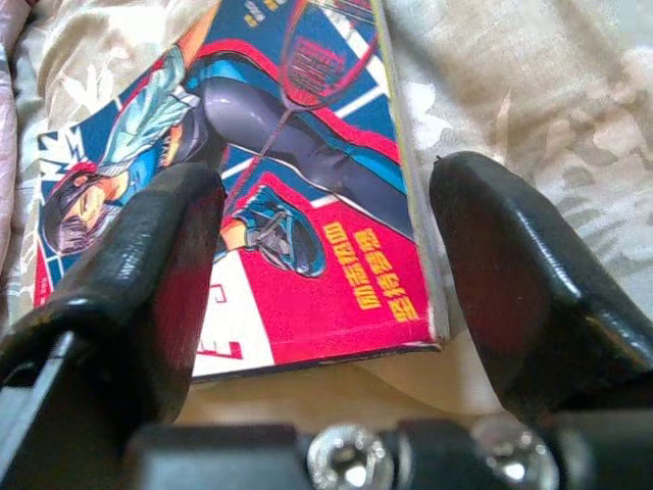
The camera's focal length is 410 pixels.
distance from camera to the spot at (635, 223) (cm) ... 8.7
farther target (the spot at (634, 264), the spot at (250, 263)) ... spot at (250, 263)
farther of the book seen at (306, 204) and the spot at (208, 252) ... book seen at (306, 204)
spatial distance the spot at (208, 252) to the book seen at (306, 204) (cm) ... 4.8
